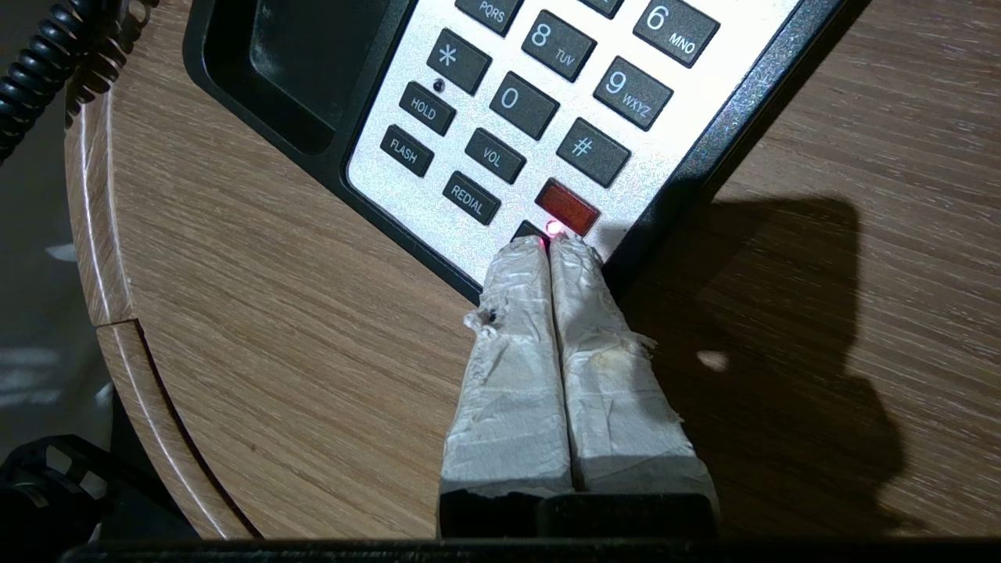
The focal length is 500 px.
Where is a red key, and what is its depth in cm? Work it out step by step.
Pixel: (568, 206)
Opposite edges: (541, 189), (592, 225)
Apparent span = sqrt((592 - 541)^2 + (225 - 189)^2) = 62 px
Physical span ≈ 1.4 cm
Distance from the camera = focal length * physical span / apparent span = 500 * 1.4 / 62 = 11.3 cm
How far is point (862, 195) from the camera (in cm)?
11.6
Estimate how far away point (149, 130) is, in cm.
18.3
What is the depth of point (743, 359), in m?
0.13
